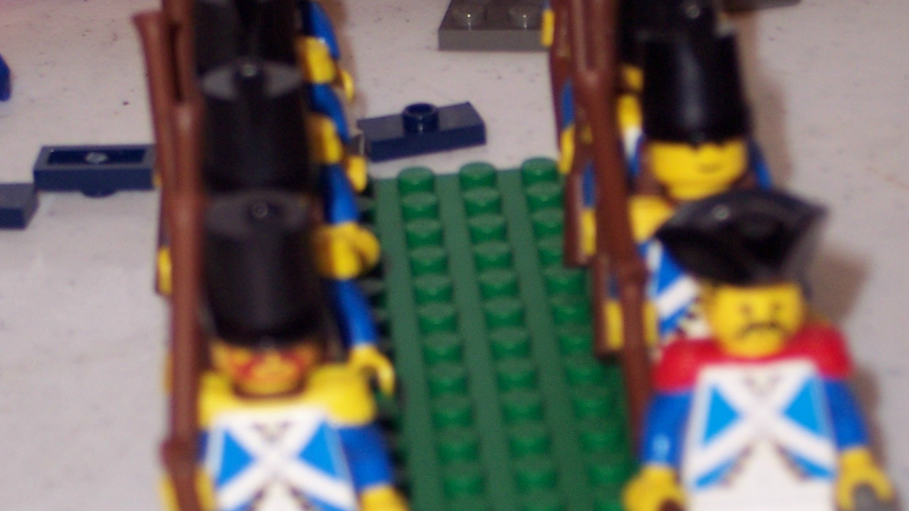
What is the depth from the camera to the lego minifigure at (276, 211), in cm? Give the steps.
Edges: (253, 59), (285, 393)
Real size across the line of sight ≈ 3.6 cm
Size in pixels = sqrt((285 - 253)^2 + (393 - 59)^2) = 336 px
Focal length ≈ 3950 px
Distance = focal length * real size / size in pixels = 3950 * 3.6 / 336 = 42.3 cm
